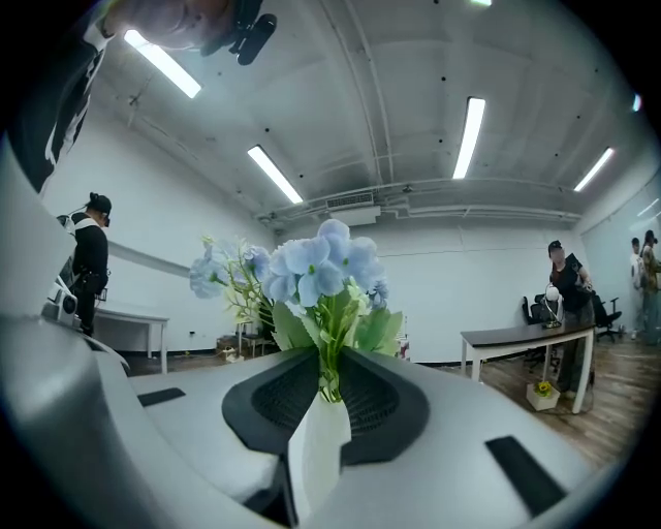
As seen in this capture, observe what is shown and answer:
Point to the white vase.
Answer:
(318, 445)

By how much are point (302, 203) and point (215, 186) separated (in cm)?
174.5

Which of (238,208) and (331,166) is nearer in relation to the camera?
(331,166)

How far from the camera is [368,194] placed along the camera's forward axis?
7.990 ft

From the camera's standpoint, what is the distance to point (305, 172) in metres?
2.512

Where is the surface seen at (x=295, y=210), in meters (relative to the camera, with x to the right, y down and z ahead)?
(-0.786, -1.277, 3.277)

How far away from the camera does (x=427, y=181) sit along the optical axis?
6.446ft

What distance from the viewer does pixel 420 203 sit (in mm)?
2770

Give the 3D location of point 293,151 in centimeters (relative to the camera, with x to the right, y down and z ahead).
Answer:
(-59.7, -185.2, 209.8)

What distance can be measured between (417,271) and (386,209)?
4.174 ft

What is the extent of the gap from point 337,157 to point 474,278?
3.194m

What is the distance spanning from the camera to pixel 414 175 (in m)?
2.551

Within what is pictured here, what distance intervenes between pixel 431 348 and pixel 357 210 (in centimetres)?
279.8

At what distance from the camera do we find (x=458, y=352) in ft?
6.819

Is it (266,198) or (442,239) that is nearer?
(442,239)

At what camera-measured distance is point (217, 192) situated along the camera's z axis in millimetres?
2390

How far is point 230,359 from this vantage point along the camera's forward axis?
211.1 cm

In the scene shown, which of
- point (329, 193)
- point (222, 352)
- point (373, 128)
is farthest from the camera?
point (329, 193)
